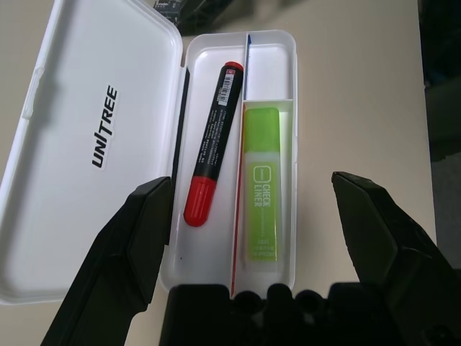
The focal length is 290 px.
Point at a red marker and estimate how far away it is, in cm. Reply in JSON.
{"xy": [214, 145], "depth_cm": 20.0}
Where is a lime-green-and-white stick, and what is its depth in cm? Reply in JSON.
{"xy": [262, 187], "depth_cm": 19.0}
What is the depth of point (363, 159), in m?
0.195
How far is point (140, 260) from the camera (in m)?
0.088
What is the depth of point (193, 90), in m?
0.227
